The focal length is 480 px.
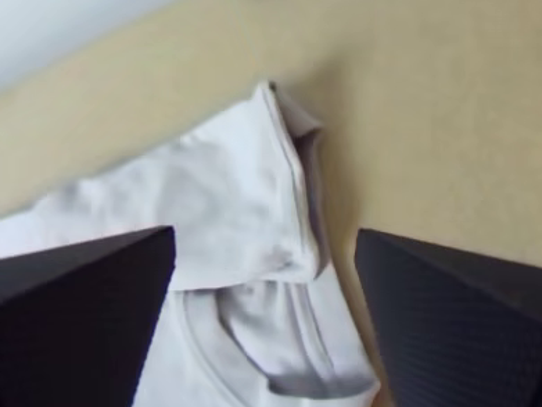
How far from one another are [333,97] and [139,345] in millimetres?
232

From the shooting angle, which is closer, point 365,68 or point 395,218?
point 395,218

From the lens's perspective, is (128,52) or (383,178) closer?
(383,178)

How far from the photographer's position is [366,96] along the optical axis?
284mm

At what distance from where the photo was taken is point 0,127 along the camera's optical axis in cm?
42.7

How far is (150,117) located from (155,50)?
7.0cm

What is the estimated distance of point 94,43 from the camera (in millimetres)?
418

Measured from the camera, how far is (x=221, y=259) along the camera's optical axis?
275 mm

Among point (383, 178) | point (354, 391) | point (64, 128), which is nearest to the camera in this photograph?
point (354, 391)

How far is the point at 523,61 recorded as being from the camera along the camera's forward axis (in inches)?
9.82

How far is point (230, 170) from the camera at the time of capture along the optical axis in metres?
0.278

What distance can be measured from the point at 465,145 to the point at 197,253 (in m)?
0.166

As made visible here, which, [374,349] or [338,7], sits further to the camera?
[338,7]

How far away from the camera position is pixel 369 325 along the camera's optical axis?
0.232 m

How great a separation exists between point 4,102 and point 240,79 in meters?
0.287

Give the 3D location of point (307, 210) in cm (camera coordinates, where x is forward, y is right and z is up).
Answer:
(25.6, 1.9, -0.4)

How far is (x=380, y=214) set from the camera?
0.829 feet

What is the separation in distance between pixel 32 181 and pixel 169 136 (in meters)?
0.141

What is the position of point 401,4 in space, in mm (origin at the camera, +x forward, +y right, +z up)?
(299, 91, 134)

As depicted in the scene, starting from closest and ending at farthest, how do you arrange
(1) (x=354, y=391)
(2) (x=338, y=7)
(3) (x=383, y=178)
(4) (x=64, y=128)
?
(1) (x=354, y=391)
(3) (x=383, y=178)
(2) (x=338, y=7)
(4) (x=64, y=128)

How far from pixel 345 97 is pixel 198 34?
147 millimetres

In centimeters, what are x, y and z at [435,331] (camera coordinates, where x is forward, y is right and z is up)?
(7.2, 2.6, -2.1)

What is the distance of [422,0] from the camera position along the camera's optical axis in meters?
0.294
